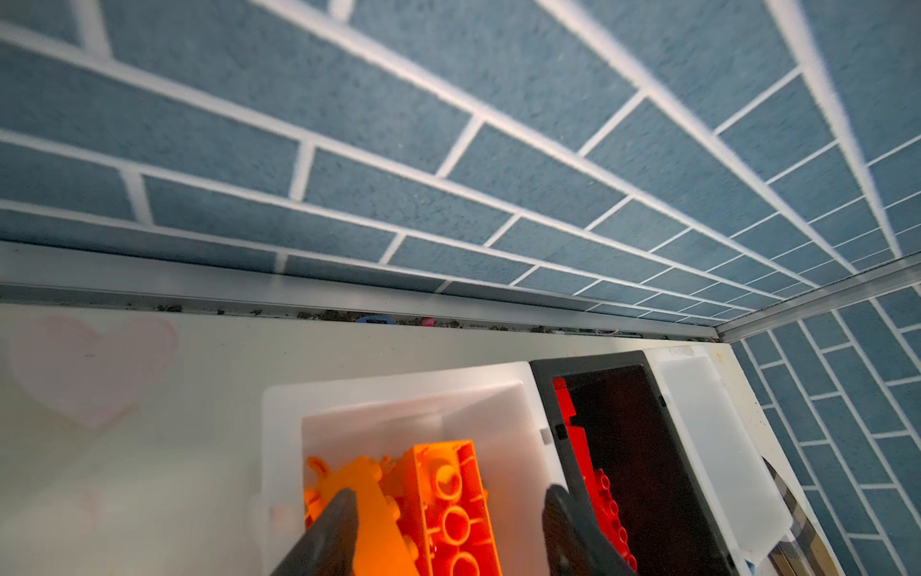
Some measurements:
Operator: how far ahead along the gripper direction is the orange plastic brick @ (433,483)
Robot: ~33 mm
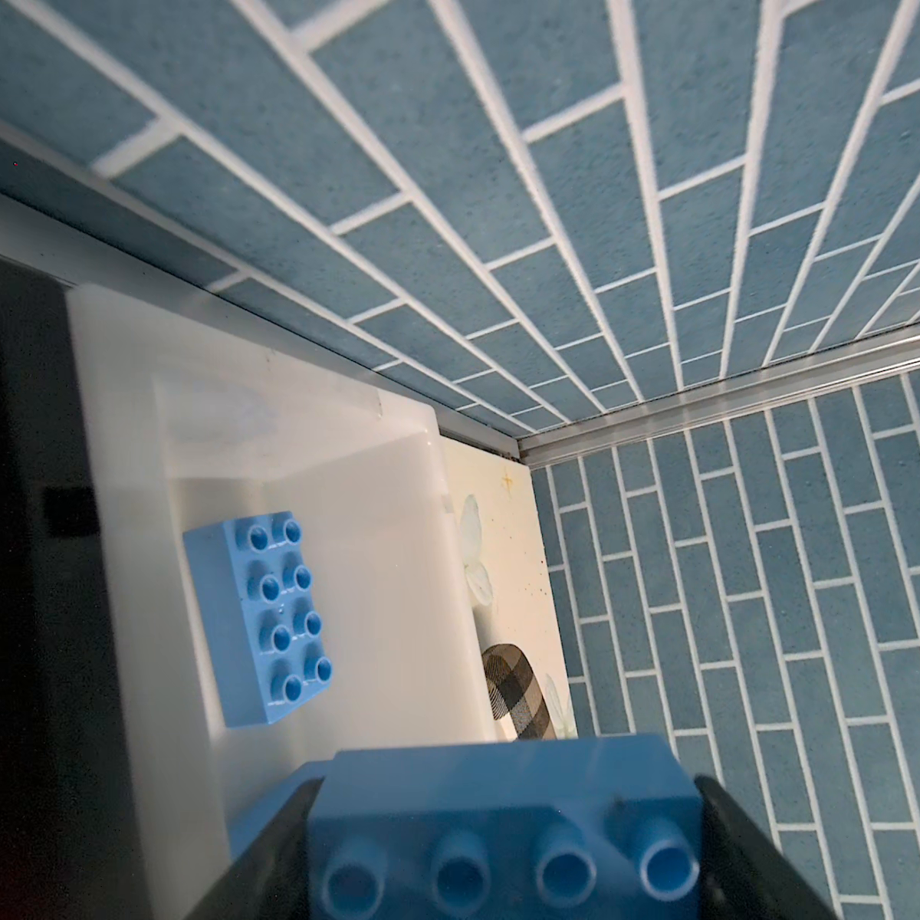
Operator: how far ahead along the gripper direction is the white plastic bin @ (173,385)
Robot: ~34 mm
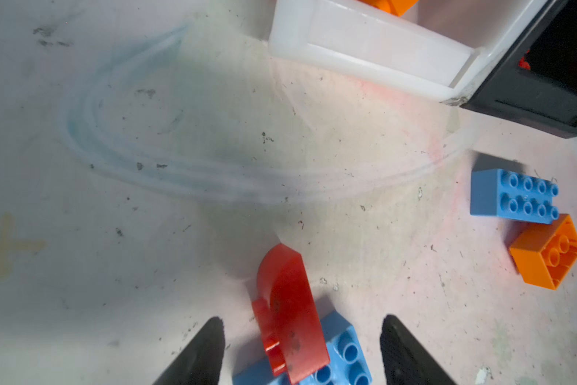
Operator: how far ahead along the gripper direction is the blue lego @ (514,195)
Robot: ~91 mm
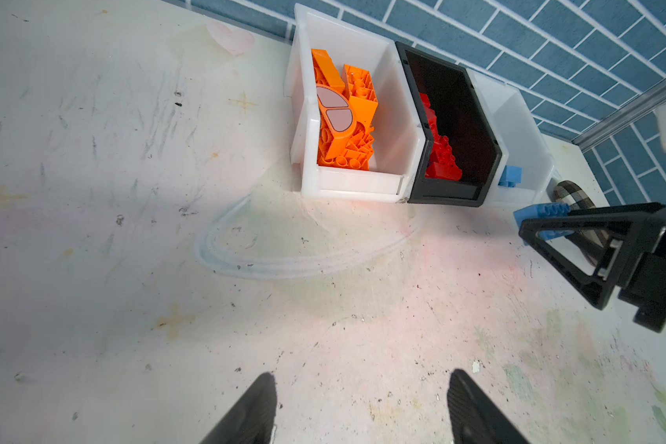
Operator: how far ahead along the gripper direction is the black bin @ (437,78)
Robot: ~356 mm
